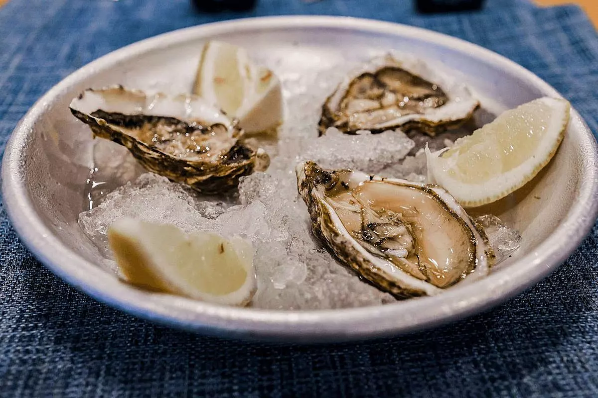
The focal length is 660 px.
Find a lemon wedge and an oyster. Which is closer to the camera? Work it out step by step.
Lemon wedge: pixel (183, 261), depth ~ 23.2 cm
Oyster: pixel (172, 136), depth ~ 32.1 cm
Depths: 23.2 < 32.1
Closer to the camera: lemon wedge
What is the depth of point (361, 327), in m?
0.212
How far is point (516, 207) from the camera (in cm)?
28.6
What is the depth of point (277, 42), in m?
0.396
